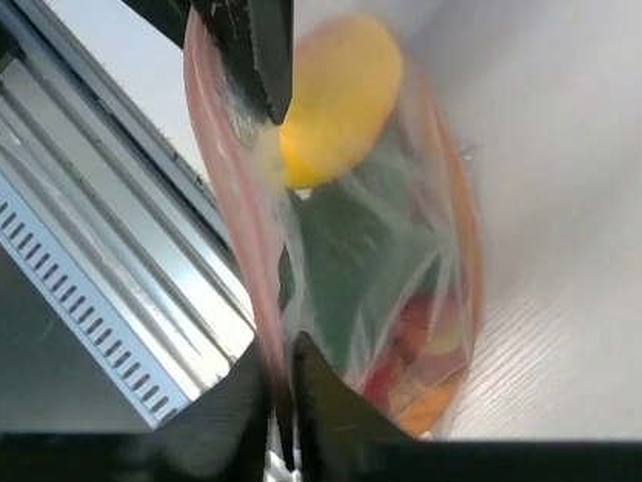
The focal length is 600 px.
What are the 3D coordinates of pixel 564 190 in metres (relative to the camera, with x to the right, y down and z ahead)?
(0.160, -0.033, 0.404)

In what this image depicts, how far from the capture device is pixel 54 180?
461 millimetres

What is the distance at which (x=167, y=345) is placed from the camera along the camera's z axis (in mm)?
447

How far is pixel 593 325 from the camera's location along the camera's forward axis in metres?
0.40

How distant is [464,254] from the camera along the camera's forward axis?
400 mm

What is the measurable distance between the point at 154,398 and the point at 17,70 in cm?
28.3

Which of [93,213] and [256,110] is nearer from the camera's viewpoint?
[256,110]

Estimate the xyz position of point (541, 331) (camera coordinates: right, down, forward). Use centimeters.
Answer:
(14.8, 6.1, 40.6)

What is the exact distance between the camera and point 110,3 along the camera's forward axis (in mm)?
450

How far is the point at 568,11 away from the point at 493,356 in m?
0.23

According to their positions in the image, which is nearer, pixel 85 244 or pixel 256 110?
pixel 256 110

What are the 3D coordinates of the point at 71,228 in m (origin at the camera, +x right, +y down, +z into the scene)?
(-0.198, -0.010, 0.460)

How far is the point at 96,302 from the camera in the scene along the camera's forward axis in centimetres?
45.7

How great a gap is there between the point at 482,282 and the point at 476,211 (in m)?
0.05

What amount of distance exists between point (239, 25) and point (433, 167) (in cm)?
24.3

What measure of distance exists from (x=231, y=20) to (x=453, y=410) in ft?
1.07

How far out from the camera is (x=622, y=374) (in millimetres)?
399

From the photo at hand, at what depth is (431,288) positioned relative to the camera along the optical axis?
38.5 cm

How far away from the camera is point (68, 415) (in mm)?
463

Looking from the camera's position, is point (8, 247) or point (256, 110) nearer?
point (256, 110)

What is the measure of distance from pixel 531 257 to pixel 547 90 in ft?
0.36
